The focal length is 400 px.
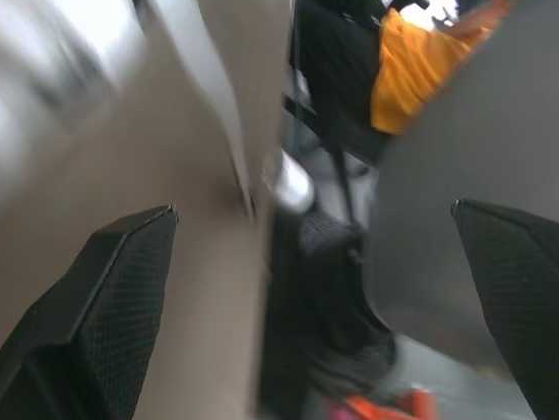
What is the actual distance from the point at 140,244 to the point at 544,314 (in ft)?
0.246

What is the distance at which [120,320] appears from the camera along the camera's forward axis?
6.9 cm

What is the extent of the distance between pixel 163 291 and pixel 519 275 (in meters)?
0.077

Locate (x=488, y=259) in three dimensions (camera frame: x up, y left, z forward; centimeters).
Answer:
(-1.1, -4.6, 8.9)

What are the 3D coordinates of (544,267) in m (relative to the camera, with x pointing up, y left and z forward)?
(-0.010, -0.046, 0.069)

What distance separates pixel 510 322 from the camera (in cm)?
7.8

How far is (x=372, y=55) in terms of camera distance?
0.913m

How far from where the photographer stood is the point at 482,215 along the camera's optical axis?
0.092m

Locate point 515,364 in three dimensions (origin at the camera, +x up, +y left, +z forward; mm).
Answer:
(-30, -46, 78)

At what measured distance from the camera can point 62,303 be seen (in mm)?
62

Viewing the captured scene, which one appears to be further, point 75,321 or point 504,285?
point 504,285

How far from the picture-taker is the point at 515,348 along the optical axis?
0.077 meters

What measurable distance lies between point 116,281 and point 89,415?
21 millimetres

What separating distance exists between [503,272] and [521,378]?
0.020m

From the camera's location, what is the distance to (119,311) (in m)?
0.069

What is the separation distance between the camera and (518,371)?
0.077 m

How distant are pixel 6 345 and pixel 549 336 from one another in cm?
8.6

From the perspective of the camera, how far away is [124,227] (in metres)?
0.080
